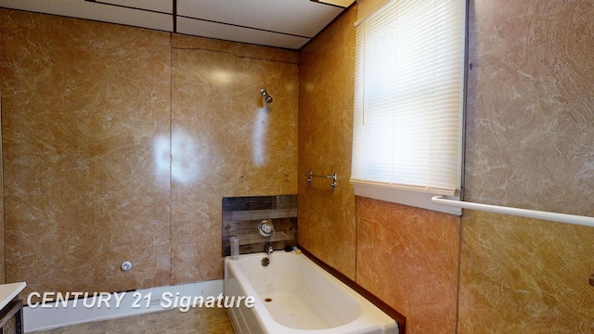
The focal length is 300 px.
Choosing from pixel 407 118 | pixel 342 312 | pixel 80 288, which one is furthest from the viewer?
pixel 80 288

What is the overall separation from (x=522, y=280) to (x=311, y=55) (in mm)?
2311

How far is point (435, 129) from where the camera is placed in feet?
4.49

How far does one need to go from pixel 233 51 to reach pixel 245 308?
7.36 feet

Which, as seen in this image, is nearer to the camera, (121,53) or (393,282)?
(393,282)

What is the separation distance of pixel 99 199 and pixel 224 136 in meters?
1.16

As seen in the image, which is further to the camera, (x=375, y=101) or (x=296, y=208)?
(x=296, y=208)

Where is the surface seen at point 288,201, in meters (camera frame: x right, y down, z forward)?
(-0.09, 0.36, 3.06)

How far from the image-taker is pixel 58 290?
7.80 ft

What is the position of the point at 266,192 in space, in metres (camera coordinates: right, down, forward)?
(-0.31, 0.26, 2.99)

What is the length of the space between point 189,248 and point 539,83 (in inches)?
107

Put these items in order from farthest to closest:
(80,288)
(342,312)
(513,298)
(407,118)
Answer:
(80,288)
(342,312)
(407,118)
(513,298)

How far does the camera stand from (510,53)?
1.09m

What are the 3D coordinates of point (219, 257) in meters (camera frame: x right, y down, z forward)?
(-0.75, 0.87, 2.85)

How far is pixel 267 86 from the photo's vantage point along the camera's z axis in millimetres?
2955

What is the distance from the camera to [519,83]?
3.49 ft

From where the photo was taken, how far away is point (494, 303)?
3.77 ft

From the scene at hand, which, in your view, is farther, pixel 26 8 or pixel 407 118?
pixel 26 8

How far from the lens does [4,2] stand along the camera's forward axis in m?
2.12

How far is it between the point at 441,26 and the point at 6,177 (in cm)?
307

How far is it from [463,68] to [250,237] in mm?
2339

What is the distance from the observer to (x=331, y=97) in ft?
7.71

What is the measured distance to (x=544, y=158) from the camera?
0.99m
